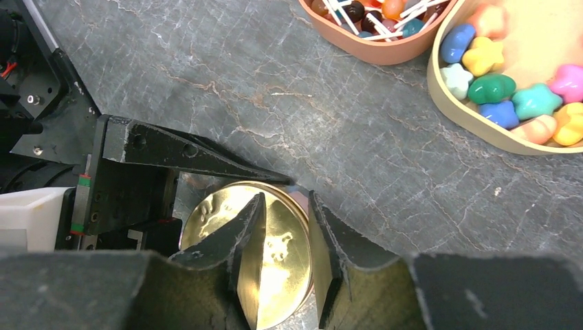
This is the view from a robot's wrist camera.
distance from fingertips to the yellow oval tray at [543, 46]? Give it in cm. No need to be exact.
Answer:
18 centimeters
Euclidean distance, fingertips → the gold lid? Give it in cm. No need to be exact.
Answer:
4 centimeters
